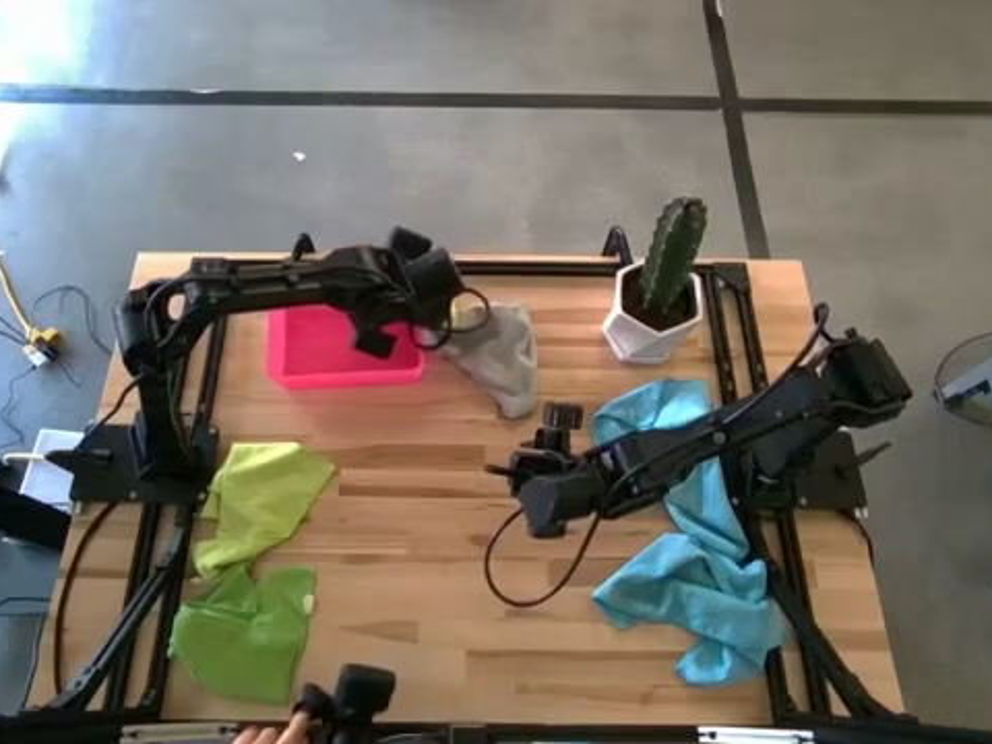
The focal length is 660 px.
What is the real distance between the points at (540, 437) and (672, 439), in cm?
21.0
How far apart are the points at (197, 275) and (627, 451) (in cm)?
50.3
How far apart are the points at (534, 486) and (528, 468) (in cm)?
6.8
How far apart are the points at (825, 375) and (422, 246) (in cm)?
53.1
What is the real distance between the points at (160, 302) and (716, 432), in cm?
61.8
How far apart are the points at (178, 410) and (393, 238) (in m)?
0.387
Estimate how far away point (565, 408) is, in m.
0.859
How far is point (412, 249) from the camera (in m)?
0.932
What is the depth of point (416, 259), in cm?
93.5
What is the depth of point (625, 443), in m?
0.731
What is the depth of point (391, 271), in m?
0.826
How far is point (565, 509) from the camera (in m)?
0.730
